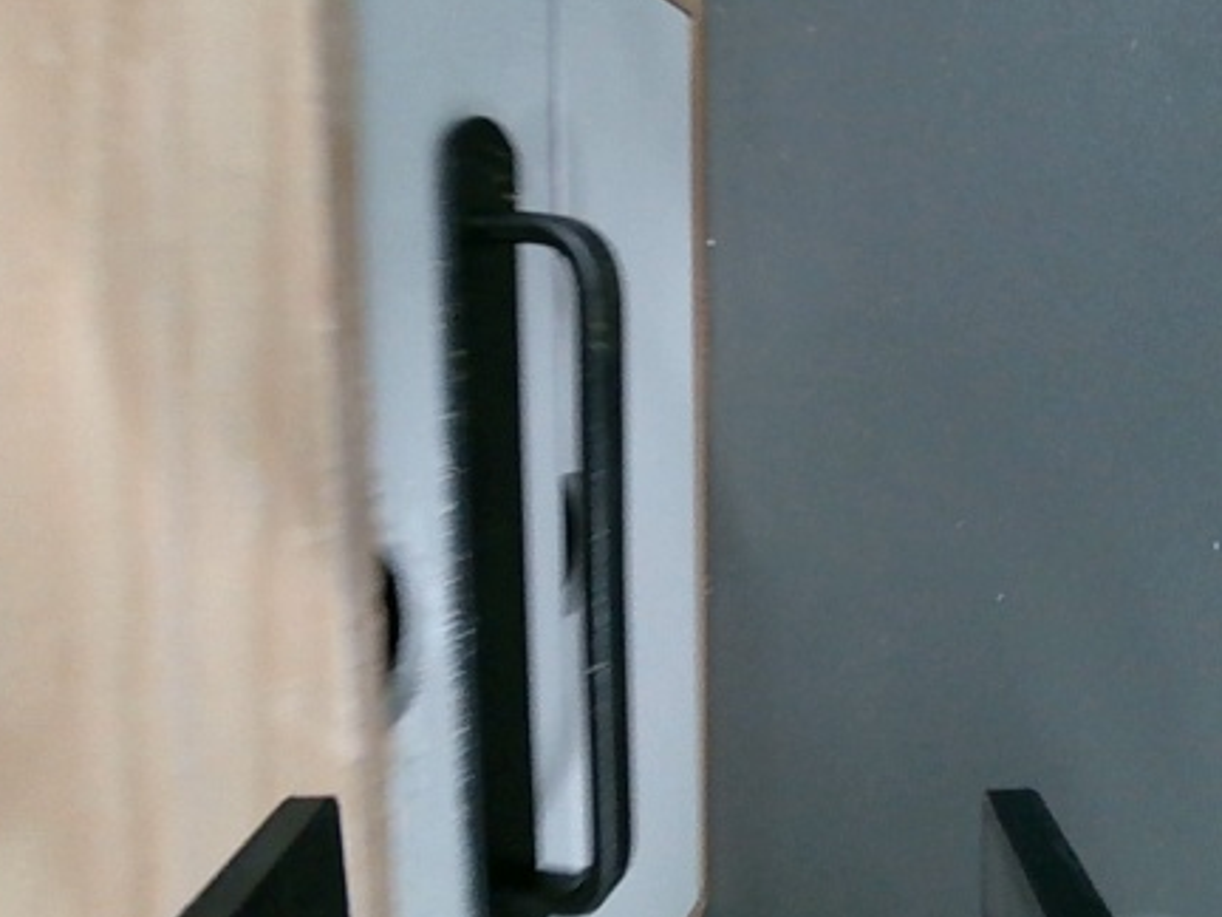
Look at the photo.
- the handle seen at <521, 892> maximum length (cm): 16.8
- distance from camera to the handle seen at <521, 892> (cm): 26.9
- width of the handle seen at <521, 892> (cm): 3.6
